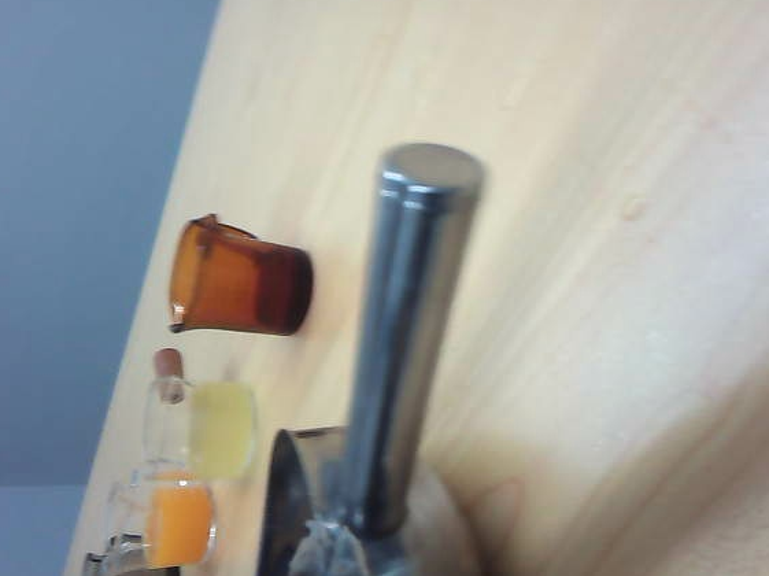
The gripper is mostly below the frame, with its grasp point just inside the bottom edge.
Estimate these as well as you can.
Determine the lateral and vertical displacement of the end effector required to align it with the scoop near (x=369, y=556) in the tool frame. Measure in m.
right by 0.003, then down by 0.054
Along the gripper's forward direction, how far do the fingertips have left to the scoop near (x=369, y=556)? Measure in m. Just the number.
0.039
